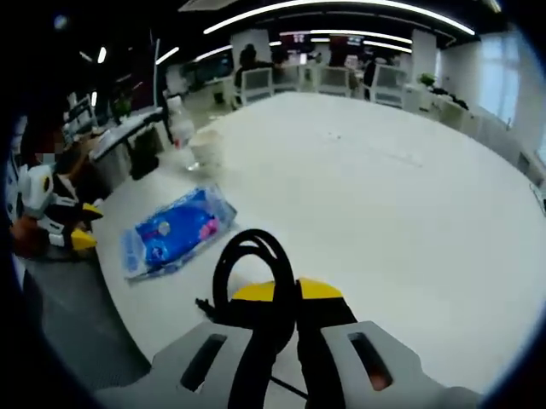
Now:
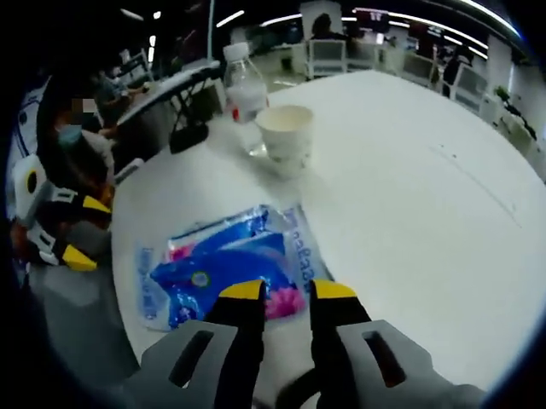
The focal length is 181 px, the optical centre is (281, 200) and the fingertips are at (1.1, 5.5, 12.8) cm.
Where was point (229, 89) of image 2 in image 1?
[170, 128]
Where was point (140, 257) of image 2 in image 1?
[124, 234]
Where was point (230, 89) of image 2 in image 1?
[171, 128]
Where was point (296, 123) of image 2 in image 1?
[209, 138]
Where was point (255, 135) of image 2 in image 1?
[190, 156]
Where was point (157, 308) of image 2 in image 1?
[138, 261]
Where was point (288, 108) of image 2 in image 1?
[207, 131]
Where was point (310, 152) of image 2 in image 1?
[221, 156]
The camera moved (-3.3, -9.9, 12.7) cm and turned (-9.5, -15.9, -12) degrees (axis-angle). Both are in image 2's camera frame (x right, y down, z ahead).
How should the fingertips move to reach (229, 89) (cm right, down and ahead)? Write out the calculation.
Same point in image 1: (170, 128)
Lens distortion: too large to triangulate
Depth by eye ≈ 19.8 cm
Right of the camera ≈ -6.8 cm
Down from the camera ≈ -14.5 cm
From the fingertips = (right, down, depth) − fingertips = (-6.8, -14.5, 19.8) − (1.1, 5.5, 12.8) = (-7.9, -20.0, 7.0) cm
Between the fingers? no
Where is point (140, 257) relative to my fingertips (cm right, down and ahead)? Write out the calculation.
Same point in image 1: (124, 234)
Lens distortion: too large to triangulate
Depth by eye ≈ 15.9 cm
Right of the camera ≈ -16.8 cm
Down from the camera ≈ 6.9 cm
From the fingertips = (right, down, depth) − fingertips = (-16.8, 6.9, 15.9) − (1.1, 5.5, 12.8) = (-17.9, 1.4, 3.1) cm
Between the fingers? no
